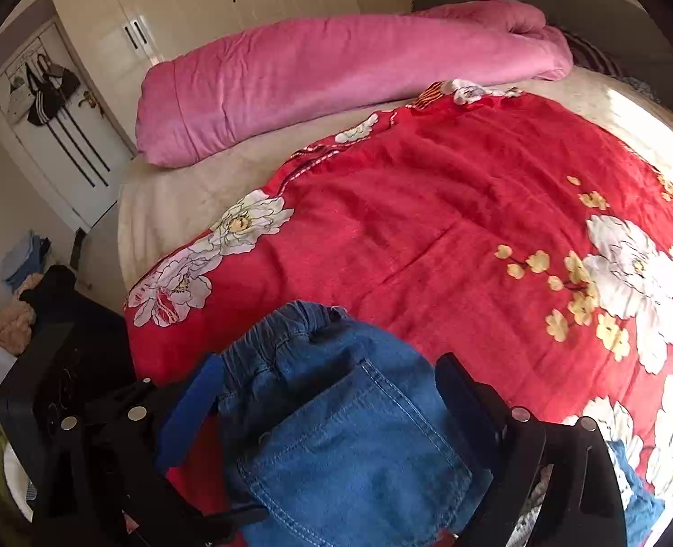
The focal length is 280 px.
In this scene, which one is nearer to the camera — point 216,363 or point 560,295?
point 216,363

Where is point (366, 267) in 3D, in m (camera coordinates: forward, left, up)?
(0.233, -0.025, 0.005)

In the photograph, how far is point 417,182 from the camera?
0.266m

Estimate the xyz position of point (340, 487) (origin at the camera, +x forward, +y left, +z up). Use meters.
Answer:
(0.115, -0.003, -0.112)

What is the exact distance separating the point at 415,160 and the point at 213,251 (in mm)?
238

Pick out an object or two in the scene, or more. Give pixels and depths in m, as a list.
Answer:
- pants (354, 458): 0.121 m
- rolled pink quilt (331, 73): 0.401 m

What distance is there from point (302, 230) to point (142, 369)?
20.8 centimetres

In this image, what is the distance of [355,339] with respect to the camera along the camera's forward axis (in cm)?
14.7

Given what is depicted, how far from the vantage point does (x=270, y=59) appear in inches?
14.97

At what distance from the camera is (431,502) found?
0.343 ft

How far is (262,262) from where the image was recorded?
256mm

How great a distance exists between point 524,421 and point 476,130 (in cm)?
36.8

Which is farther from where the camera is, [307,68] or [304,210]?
[307,68]

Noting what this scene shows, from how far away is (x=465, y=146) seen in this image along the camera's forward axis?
0.291 m

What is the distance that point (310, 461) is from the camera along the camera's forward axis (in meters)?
0.120

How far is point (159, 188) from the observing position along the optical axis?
463 mm

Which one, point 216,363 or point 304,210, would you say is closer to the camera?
point 216,363

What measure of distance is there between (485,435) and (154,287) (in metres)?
0.302
